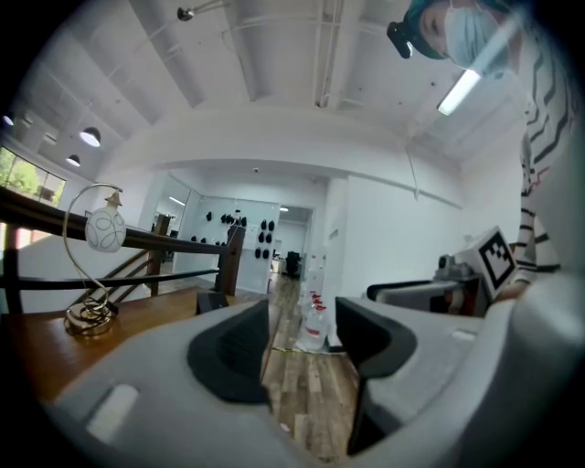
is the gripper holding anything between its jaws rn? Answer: no, jaws are open and empty
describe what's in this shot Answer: A fisheye view past gray gripper jaws with dark pads shows a bright white room with a wood-look floor, clear bottles along it, a white ornament hanging from a gold wire stand on a wooden surface at left, and a masked person in a striped top at right.
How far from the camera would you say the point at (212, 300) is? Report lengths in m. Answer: around 0.49 metres
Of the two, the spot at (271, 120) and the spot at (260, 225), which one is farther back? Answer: the spot at (260, 225)
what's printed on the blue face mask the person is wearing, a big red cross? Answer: no red cross visible, the mask looks plain
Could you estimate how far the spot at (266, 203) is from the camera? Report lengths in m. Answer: around 3.79 metres
